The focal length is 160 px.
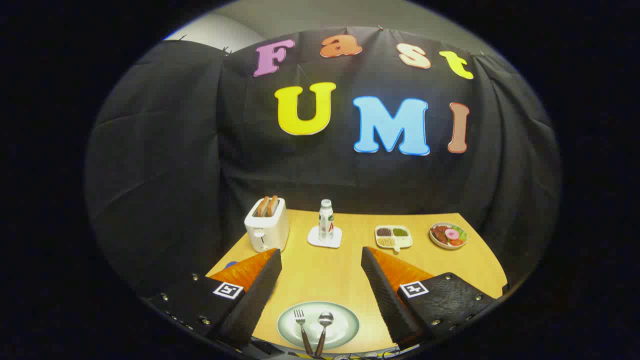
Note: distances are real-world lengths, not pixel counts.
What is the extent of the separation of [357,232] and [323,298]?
367mm

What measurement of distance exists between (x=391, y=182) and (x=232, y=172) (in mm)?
857

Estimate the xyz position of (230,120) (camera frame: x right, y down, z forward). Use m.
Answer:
(-0.529, -0.401, 0.729)

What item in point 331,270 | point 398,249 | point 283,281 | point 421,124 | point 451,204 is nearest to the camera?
point 283,281

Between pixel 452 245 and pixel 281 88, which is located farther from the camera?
pixel 281 88

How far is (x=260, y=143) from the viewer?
29.38 inches

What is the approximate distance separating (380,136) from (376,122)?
7.4 centimetres

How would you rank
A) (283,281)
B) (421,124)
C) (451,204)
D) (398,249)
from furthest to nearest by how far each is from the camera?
1. (451,204)
2. (421,124)
3. (398,249)
4. (283,281)

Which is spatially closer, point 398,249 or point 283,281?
point 283,281

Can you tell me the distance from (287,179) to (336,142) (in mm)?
316

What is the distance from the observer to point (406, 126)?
61.4cm

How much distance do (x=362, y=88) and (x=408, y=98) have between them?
22.2 cm

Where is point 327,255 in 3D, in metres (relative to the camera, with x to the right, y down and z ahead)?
(0.011, 0.293, 0.511)

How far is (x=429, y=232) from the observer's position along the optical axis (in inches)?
23.54

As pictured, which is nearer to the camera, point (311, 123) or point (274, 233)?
point (274, 233)

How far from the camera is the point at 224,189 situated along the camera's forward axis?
2.899ft

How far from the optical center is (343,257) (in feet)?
1.659

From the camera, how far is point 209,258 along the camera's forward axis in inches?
26.53

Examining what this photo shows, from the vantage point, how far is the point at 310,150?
2.368 ft

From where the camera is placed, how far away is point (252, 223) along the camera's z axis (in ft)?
1.422

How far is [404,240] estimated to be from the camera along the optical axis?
0.558 meters

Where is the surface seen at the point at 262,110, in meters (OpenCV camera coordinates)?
(-0.312, -0.416, 0.692)

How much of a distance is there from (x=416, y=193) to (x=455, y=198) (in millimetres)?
293
